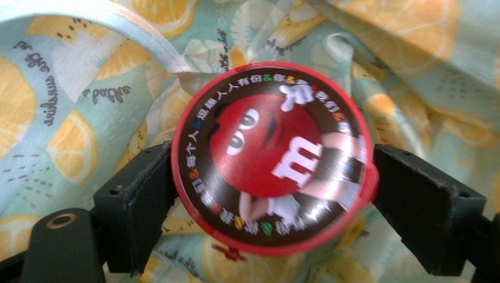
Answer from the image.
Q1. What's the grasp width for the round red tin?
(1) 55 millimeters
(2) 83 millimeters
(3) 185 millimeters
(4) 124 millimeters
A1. (1) 55 millimeters

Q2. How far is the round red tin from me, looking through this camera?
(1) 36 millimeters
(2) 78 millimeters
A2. (2) 78 millimeters

